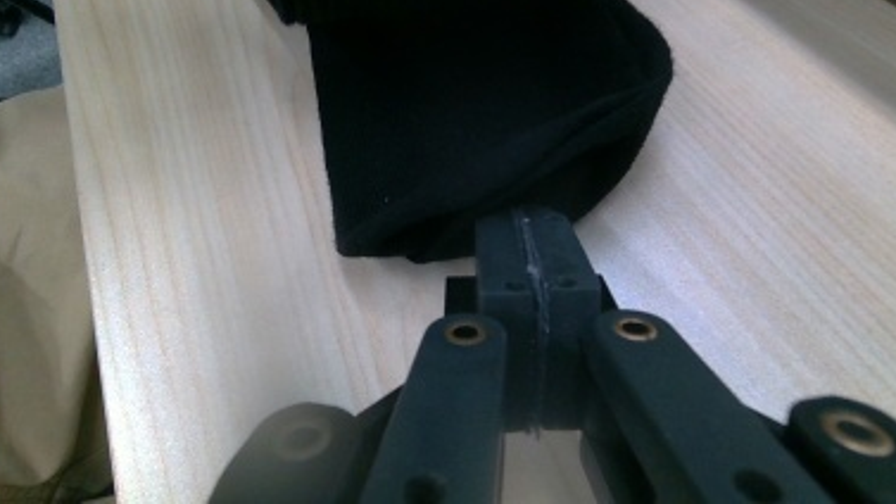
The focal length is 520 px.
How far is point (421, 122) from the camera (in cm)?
11.3
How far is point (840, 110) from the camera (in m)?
0.122
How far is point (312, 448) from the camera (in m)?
0.052
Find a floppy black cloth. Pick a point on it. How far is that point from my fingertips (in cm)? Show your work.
Where the fingertips would meet: pixel (513, 248), depth ~ 11.2 cm
Floppy black cloth: pixel (486, 72), depth ~ 12.1 cm
Forward = object depth - fingertip depth = 12.1 - 11.2 = 0.9 cm
Right of the fingertips ~ -0.6 cm
Down from the fingertips ~ -4.1 cm
Straight-line distance = sqrt(forward**2 + right**2 + down**2) = sqrt(0.9**2 + (-0.6)**2 + (-4.1)**2) = 4.2 cm
